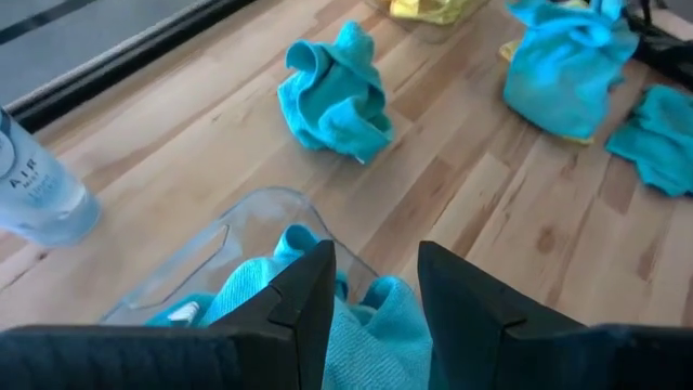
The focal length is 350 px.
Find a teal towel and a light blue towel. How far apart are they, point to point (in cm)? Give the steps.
Teal towel: pixel (330, 93), depth ~ 35.0 cm
Light blue towel: pixel (576, 49), depth ~ 46.3 cm
Gap across the image ~ 33.5 cm
Depth gap = 46.3 - 35.0 = 11.3 cm
Straight-line distance = sqrt(gap across the image**2 + depth gap**2) = sqrt(33.5**2 + 11.3**2) = 35.4 cm
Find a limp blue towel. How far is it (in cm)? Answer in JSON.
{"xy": [381, 363], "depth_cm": 18.2}
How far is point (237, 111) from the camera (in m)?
0.39
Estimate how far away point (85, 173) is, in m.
0.33
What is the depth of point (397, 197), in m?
0.38
